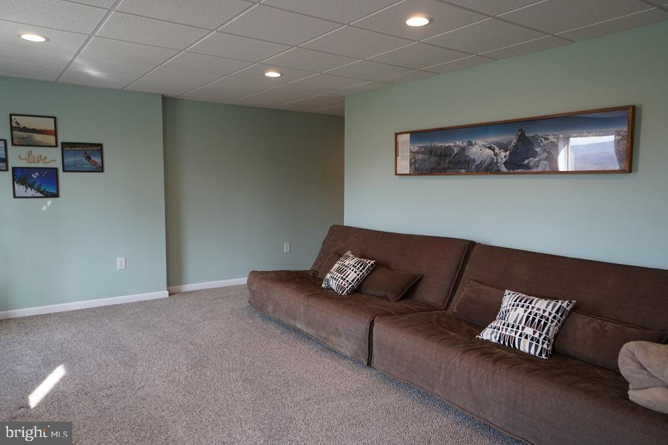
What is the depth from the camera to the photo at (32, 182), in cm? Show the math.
Opposite edges: (12, 182), (59, 182)
Real size across the line of sight ~ 45.1 cm
Apparent size = 59 - 12 = 47 px
Focal length ~ 500 px
Depth = focal length * real size / apparent size = 500 * 45.1 / 47 = 479.8 cm
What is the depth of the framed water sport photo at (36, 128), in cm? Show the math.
Opposite edges: (10, 130), (57, 130)
Real size across the line of sight ~ 44.8 cm
Apparent size = 57 - 10 = 47 px
Depth = focal length * real size / apparent size = 500 * 44.8 / 47 = 476.6 cm
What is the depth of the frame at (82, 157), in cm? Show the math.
Opposite edges: (61, 157), (103, 157)
Real size across the line of sight ~ 42.8 cm
Apparent size = 103 - 61 = 42 px
Depth = focal length * real size / apparent size = 500 * 42.8 / 42 = 509.5 cm
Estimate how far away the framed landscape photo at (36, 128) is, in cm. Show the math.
Opposite edges: (10, 130), (57, 130)
Real size across the line of sight ~ 44.8 cm
Apparent size = 57 - 10 = 47 px
Depth = focal length * real size / apparent size = 500 * 44.8 / 47 = 476.6 cm
